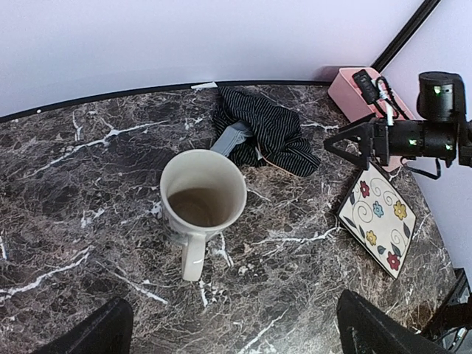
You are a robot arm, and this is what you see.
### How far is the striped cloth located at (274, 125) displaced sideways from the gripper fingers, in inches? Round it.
3 in right

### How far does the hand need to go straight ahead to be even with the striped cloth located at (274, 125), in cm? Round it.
Roughly 41 cm

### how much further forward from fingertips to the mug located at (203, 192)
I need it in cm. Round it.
Roughly 24 cm

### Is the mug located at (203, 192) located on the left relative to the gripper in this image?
Yep

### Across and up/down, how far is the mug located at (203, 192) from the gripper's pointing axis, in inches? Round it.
2 in left, 3 in down

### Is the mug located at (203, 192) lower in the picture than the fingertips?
Nope

